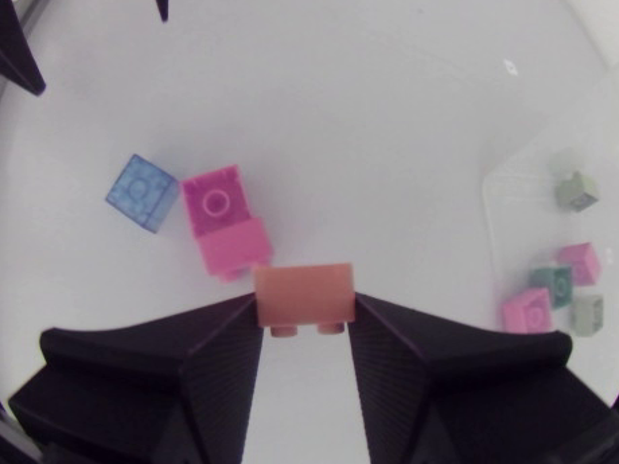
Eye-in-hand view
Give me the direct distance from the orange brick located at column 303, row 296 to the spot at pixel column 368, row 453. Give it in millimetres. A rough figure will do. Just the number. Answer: 142
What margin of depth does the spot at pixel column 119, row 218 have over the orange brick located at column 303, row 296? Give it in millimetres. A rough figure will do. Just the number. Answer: 67
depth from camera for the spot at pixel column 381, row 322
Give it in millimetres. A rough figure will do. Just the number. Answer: 68
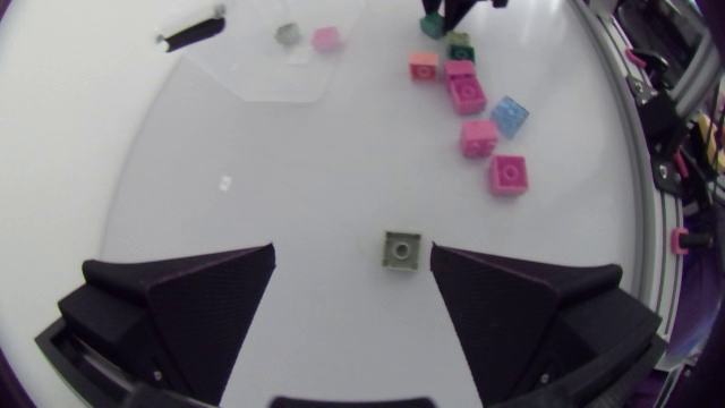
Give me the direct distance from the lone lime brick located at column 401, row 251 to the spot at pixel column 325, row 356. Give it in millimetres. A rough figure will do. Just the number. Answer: 124
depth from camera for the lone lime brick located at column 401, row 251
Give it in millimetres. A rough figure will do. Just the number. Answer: 201
